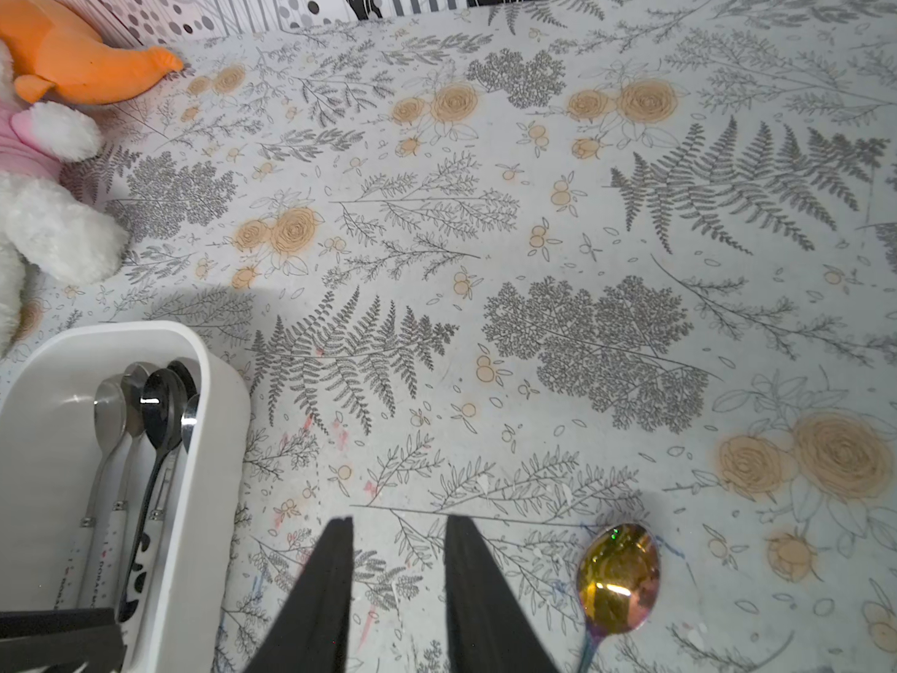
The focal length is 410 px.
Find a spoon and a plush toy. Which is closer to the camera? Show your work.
Spoon: at (619, 574), depth ≈ 19.5 cm
Plush toy: at (62, 56), depth ≈ 43.7 cm
Comparison: 19.5 < 43.7
Closer: spoon
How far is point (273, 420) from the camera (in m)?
0.29
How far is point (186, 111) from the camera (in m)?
0.45
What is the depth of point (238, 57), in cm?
45.6
